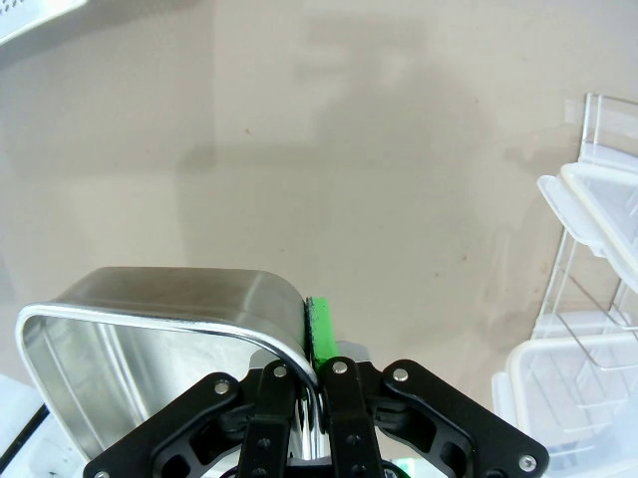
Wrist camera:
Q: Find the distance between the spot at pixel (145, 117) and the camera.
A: 25 cm, roughly.
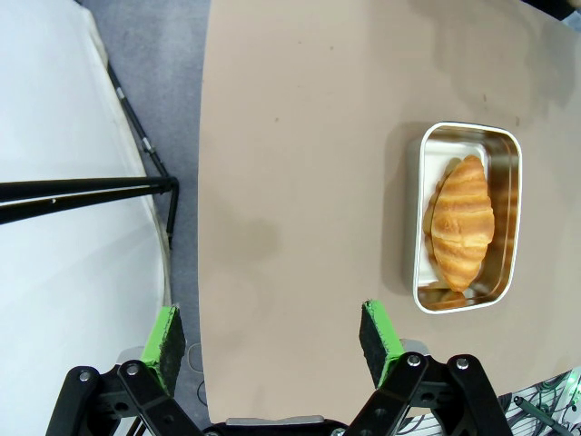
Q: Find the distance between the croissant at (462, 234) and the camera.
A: 29 cm, roughly.
